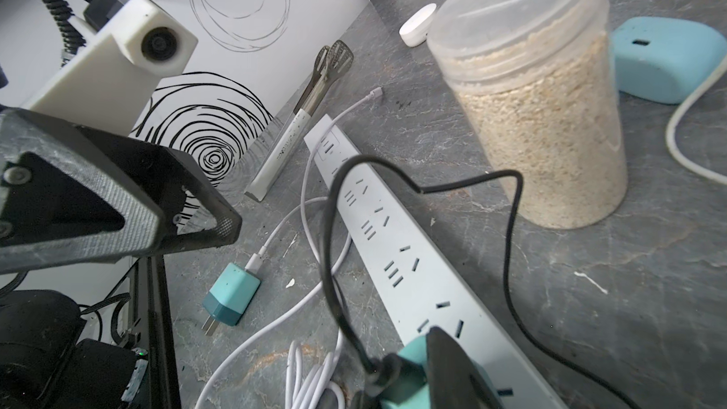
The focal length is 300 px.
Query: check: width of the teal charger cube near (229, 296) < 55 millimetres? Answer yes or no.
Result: yes
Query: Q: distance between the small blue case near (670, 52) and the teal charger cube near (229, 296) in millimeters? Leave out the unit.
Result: 380
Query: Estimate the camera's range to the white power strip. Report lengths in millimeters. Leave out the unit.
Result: 160
